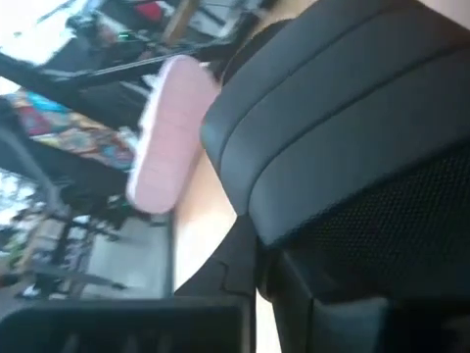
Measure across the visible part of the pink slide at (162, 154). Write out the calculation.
Actual size ≈ 24.8 cm
Endpoints: (145, 210), (194, 59)
Size in pixels = √((194 - 145)² + (210 - 59)²) = 159 px
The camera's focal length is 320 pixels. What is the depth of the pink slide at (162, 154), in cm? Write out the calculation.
Distance from the camera = focal length × actual size / size in pixels = 320 × 24.8 / 159 = 49.9 cm
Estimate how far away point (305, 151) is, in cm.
9.2
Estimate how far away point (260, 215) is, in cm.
9.3
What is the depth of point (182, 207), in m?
0.493
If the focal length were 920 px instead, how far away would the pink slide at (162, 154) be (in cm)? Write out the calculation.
Distance from the camera = focal length × actual size / size in pixels = 920 × 24.8 / 159 = 143.5 cm
